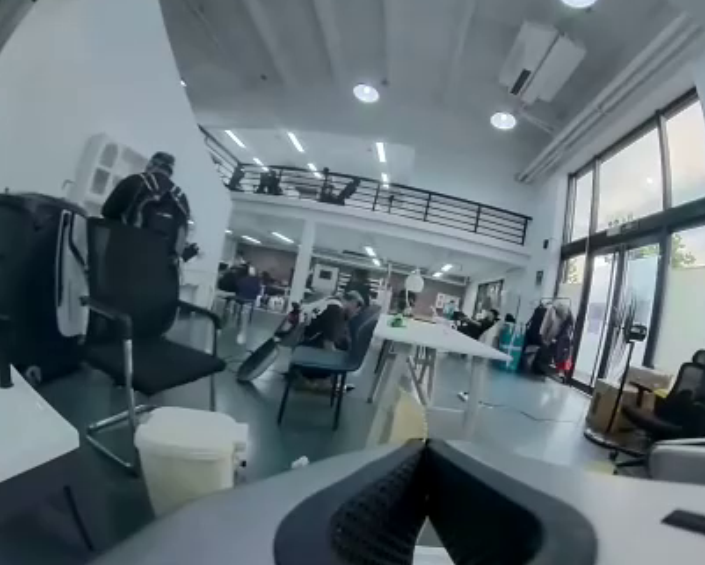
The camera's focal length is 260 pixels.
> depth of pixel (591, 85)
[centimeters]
286.3 centimeters
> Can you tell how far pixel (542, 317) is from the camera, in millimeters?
3768 millimeters
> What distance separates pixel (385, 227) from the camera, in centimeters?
585.7 centimeters
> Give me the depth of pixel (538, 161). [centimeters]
449.1 centimeters
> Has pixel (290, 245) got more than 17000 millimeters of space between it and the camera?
no
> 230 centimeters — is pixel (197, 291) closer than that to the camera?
no
